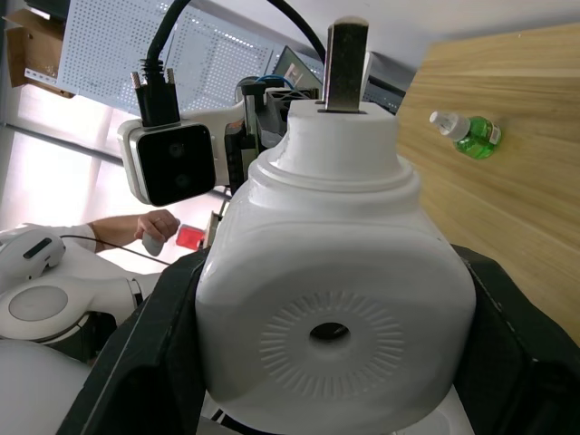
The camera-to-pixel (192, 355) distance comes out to 3 inches.
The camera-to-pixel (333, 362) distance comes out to 3 inches.
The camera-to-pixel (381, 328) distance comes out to 3 inches.
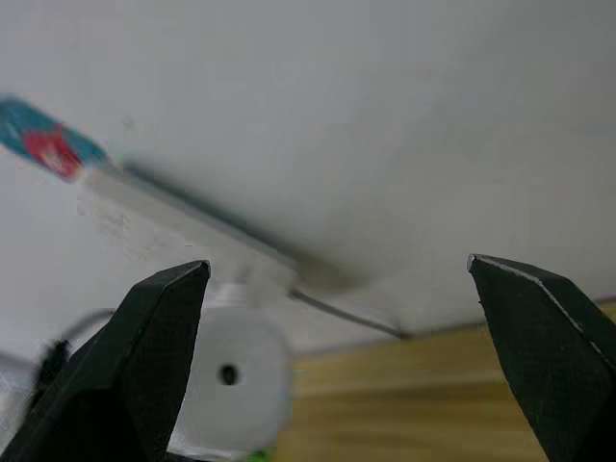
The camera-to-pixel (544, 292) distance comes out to 3 inches.
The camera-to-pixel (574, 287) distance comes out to 3 inches.
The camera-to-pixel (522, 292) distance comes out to 3 inches.
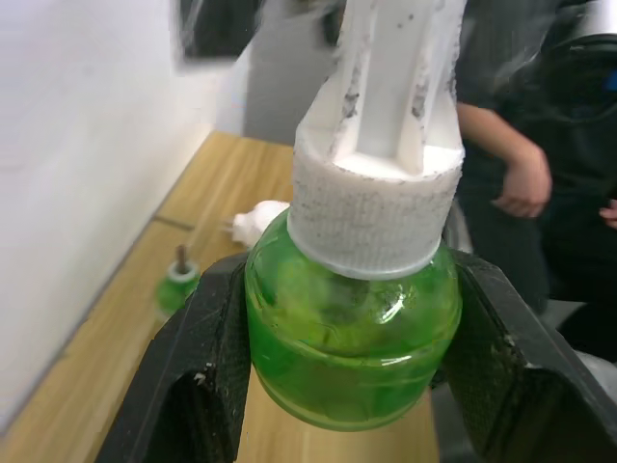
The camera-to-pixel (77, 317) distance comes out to 12 inches.
